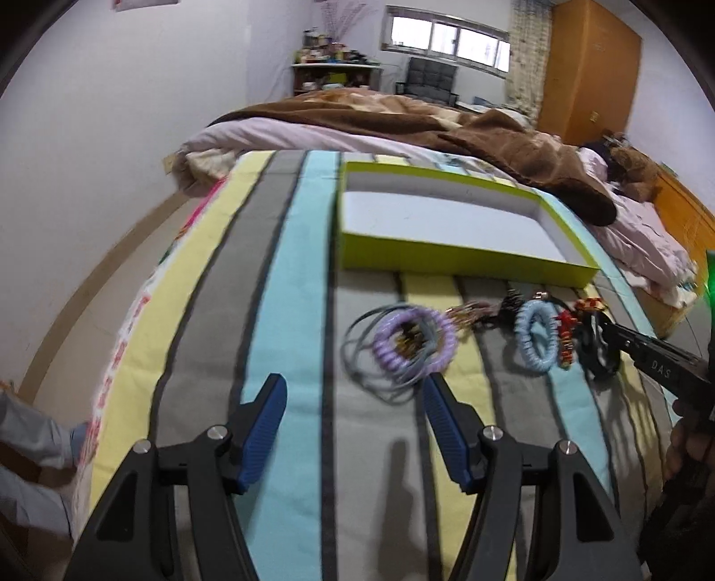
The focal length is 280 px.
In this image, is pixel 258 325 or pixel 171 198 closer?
pixel 258 325

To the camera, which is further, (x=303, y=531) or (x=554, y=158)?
(x=554, y=158)

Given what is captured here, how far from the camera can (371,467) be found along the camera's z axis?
12.2 cm

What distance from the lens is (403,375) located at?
15.3 centimetres

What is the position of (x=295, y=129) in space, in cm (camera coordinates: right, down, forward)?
(-13.4, -41.3, 53.2)

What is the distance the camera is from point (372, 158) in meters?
0.372

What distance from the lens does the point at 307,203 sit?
273 mm

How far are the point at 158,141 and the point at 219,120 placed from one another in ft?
2.298

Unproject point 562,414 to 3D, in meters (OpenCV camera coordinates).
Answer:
(0.146, 0.075, 0.140)

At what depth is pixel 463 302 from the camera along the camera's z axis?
0.659ft

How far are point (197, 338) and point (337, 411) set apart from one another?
0.101 m

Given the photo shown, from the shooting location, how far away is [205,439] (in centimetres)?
6.7

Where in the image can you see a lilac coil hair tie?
[413, 342]

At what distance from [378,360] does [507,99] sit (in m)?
2.829

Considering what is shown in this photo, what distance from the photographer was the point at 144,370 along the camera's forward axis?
0.137 metres

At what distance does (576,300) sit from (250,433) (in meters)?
0.304

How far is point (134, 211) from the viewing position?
0.904 metres

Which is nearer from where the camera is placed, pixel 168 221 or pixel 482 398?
pixel 482 398
